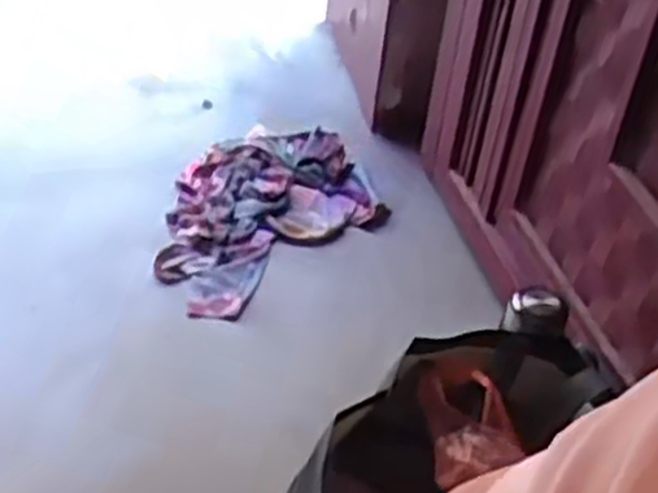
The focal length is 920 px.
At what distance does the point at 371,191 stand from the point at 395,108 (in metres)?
0.272

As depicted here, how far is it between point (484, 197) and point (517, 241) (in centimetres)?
13.9

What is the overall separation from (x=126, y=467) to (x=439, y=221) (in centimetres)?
65.1

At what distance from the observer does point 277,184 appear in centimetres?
155.7

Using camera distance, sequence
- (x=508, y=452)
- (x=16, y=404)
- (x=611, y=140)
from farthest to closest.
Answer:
(x=16, y=404)
(x=611, y=140)
(x=508, y=452)

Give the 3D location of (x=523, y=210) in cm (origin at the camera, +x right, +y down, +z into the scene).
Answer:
(28.8, -5.4, 139.0)

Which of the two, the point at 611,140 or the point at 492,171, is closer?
the point at 611,140

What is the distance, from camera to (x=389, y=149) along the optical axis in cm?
171.7

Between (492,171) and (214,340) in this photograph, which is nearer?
(214,340)

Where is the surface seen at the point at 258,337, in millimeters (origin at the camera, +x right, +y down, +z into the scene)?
(-103, 134, 1345)

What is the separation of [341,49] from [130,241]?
905 mm

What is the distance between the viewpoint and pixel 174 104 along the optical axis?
1.830 metres

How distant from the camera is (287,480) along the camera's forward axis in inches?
48.02

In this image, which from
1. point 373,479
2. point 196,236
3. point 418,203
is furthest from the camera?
point 418,203

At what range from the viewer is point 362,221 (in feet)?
5.138

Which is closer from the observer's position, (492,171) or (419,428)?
(419,428)

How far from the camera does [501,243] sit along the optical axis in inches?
55.57

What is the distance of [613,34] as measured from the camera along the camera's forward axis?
3.695 ft

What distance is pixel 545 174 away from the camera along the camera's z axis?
135.3 cm

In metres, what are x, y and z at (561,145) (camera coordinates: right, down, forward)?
(0.321, -0.140, 1.299)

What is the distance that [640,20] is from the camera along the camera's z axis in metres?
1.038

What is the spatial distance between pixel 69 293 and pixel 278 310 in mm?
309

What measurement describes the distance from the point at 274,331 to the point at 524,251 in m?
0.385
